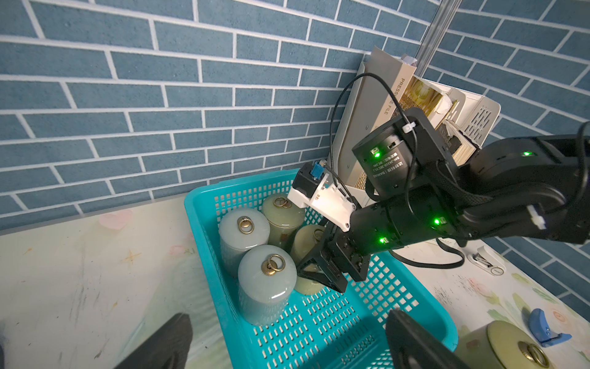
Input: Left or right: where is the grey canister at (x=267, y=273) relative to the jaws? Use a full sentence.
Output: To center on the grey canister at (x=267, y=273), the arm must translate left.
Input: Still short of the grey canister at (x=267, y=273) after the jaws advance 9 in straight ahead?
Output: Nope.
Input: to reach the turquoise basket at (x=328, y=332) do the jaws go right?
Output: Yep.
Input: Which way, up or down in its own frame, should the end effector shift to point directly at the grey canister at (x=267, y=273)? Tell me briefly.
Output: It's down.
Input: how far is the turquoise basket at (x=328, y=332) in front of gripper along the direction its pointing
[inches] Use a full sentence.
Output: Along the tool axis, the turquoise basket at (x=328, y=332) sits beyond the tool tip by 5.4 in.
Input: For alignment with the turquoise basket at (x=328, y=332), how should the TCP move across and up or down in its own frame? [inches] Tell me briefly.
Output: You'd move 2.5 in right and 9.3 in down.
